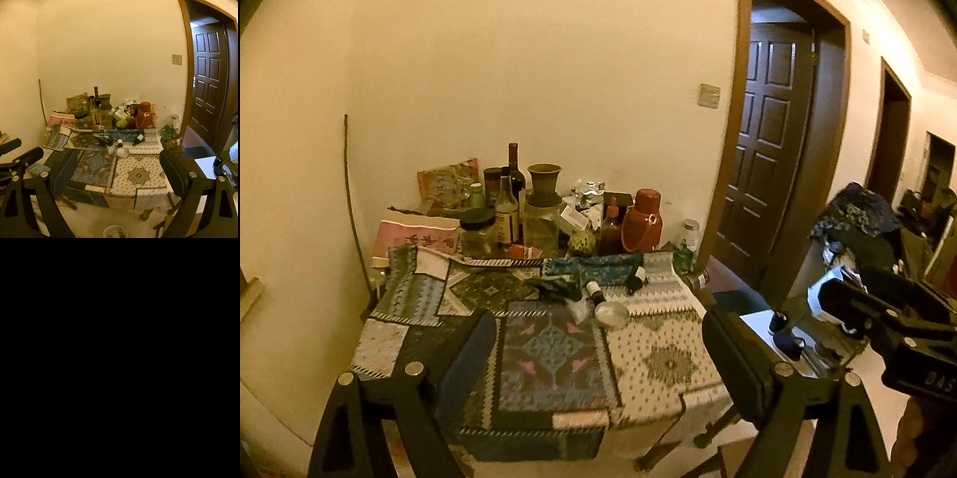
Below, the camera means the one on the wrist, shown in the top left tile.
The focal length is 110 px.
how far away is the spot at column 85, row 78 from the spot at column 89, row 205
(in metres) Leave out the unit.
1.265

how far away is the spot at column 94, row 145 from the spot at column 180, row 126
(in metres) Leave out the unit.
0.884

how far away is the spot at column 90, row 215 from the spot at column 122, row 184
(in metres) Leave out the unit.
0.814

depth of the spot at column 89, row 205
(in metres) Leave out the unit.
0.882

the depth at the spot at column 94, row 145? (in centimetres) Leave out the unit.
66.5

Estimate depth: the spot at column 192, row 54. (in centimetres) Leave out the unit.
70.6

